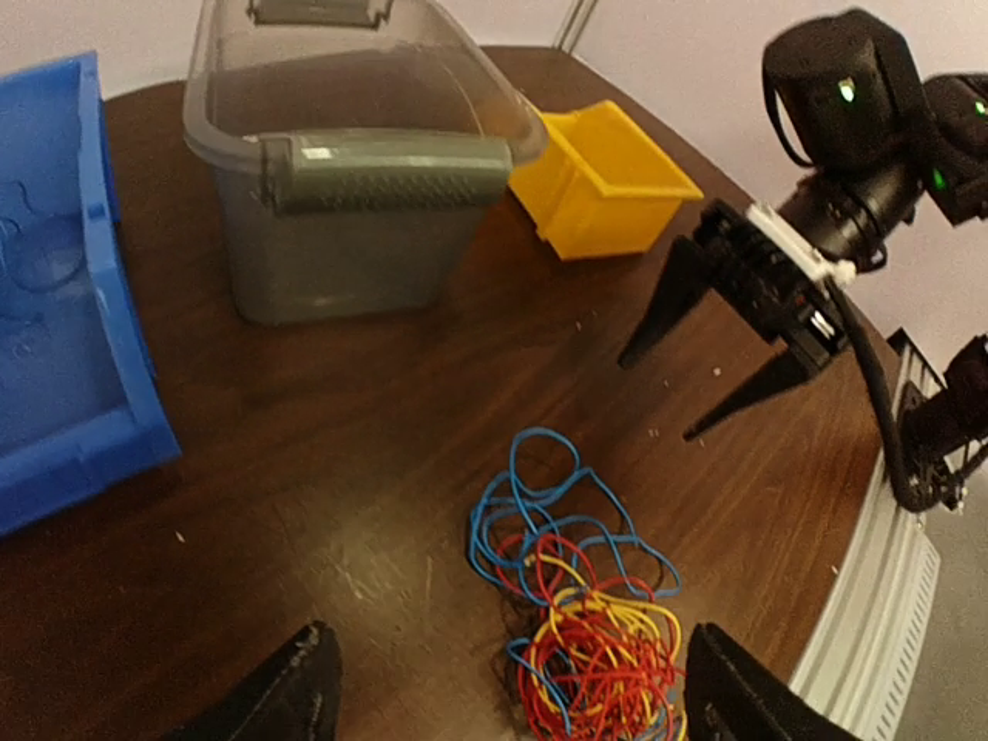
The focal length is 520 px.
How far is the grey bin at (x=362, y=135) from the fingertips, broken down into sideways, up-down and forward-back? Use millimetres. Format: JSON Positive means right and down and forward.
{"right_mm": -56, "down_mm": -101, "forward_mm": 132}
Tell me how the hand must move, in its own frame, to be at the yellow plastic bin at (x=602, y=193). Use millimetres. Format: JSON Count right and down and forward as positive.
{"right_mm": 60, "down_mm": -69, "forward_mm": 294}
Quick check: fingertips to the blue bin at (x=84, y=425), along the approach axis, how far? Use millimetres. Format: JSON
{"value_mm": 71}
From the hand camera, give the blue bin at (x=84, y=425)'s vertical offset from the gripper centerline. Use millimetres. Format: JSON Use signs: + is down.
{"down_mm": -9}
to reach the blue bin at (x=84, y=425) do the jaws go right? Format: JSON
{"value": false}
